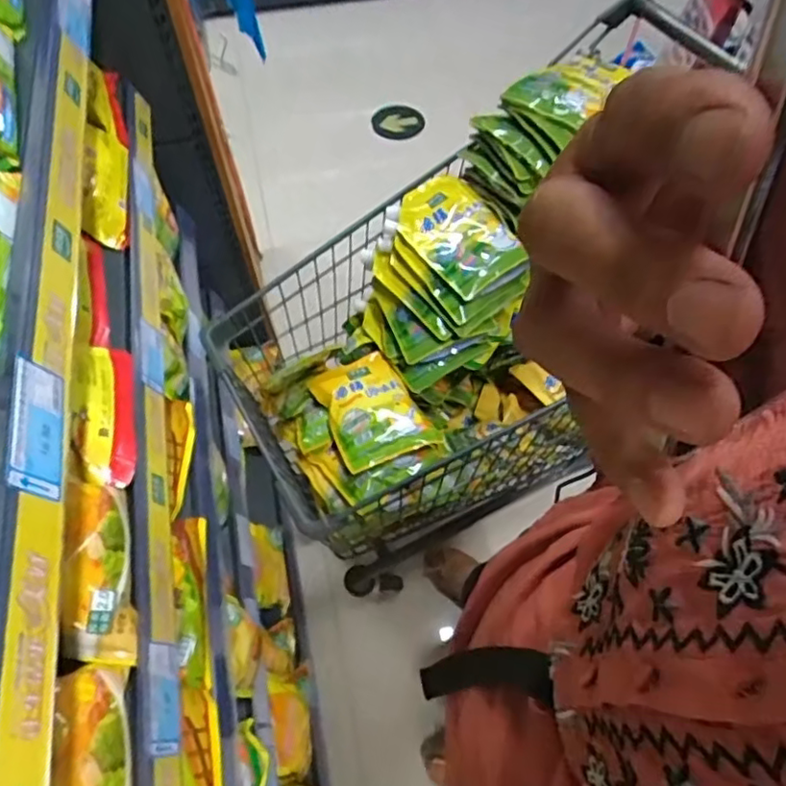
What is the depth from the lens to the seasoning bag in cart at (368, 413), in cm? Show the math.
Edges: (352, 361), (396, 458)
Physical size across the view ≈ 15.4 cm
Size in pixels = sqrt((396 - 352)^2 + (458 - 361)^2) = 107 px
Focal length ≈ 610 px
Distance = focal length * physical size / size in pixels = 610 * 15.4 / 107 = 87.8 cm
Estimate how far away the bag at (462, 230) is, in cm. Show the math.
Edges: (413, 189), (495, 283)
Physical size across the view ≈ 17.8 cm
Size in pixels = sqrt((495 - 413)^2 + (283 - 189)^2) = 125 px
Distance = focal length * physical size / size in pixels = 610 * 17.8 / 125 = 86.9 cm
